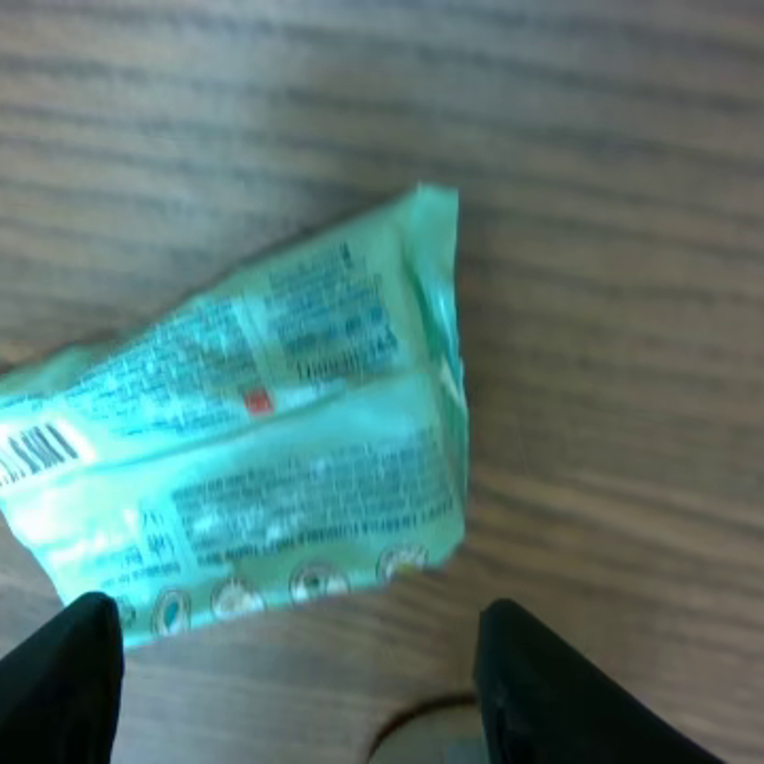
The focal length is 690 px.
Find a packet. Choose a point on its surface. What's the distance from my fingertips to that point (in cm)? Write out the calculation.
Where the fingertips would meet: at (304, 632), depth ~ 9.5 cm
Packet: at (219, 459), depth ~ 14.7 cm
Forward = object depth - fingertip depth = 14.7 - 9.5 = 5.2 cm
Right of the fingertips ~ -1.8 cm
Down from the fingertips ~ -1.8 cm
Straight-line distance = sqrt(forward**2 + right**2 + down**2) = sqrt(5.2**2 + (-1.8)**2 + (-1.8)**2) = 5.8 cm
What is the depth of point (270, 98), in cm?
14.3
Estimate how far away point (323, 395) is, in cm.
14.1
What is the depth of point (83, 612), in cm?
8.4
